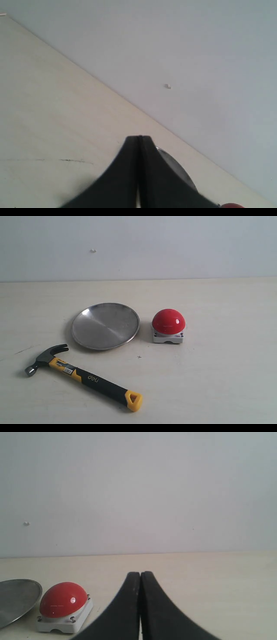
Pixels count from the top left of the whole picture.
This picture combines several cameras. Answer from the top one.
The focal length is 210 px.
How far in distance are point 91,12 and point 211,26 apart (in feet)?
1.047

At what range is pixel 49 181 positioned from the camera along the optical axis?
312 mm

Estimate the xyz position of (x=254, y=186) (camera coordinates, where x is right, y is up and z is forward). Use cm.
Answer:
(43.3, -34.2, 79.4)

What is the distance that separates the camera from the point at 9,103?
375 millimetres

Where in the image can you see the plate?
(173, 166)

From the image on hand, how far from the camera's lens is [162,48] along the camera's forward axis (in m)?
0.602

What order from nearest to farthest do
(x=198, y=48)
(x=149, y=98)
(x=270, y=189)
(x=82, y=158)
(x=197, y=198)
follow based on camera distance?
1. (x=197, y=198)
2. (x=82, y=158)
3. (x=198, y=48)
4. (x=149, y=98)
5. (x=270, y=189)

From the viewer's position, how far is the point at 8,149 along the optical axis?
0.309 m

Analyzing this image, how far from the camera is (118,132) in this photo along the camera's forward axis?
52.1cm

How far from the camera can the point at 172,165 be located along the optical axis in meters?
0.540

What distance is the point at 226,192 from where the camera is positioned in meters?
0.636

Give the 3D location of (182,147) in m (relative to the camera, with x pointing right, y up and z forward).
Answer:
(0.144, -0.171, 0.683)

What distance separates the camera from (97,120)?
19.86 inches

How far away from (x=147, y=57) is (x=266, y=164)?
0.558 m

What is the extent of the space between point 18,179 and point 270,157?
761mm

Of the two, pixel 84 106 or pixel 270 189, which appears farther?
pixel 270 189

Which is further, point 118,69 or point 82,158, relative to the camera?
point 118,69

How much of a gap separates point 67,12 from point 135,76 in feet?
0.844
